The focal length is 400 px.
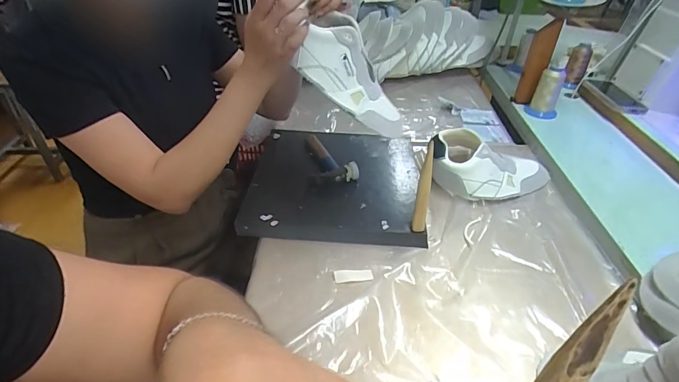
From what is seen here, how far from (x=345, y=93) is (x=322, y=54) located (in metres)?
0.063

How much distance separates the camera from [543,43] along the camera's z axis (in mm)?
861

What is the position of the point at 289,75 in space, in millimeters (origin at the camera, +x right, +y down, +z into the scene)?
(-68, -156, 547)

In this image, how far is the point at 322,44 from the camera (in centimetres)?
52.7

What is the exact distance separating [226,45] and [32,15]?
0.322 metres

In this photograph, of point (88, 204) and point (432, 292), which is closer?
point (432, 292)

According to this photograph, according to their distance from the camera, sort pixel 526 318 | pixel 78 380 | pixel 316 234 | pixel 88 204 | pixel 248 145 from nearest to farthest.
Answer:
pixel 78 380 < pixel 526 318 < pixel 316 234 < pixel 88 204 < pixel 248 145

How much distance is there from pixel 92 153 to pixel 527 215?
2.201ft

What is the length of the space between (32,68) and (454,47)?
0.957 metres

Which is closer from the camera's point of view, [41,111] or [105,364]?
[105,364]

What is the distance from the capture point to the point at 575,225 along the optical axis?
25.88 inches

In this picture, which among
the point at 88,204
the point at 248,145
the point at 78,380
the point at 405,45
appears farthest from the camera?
the point at 248,145

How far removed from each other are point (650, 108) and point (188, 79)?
38.54 inches

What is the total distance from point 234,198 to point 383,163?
0.342 m

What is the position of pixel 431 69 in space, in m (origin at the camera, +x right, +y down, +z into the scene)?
(0.257, -0.338, 1.125)

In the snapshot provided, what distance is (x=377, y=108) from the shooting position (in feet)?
1.953

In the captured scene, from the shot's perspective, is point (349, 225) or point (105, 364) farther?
point (349, 225)

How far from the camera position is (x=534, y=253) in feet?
2.001

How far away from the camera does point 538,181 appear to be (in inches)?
29.69

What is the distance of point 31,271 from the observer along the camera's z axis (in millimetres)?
224

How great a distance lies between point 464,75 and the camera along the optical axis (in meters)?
1.162

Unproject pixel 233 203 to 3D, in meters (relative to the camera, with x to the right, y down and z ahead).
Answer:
(-0.229, 0.026, 0.872)

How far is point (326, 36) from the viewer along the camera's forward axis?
0.530 m
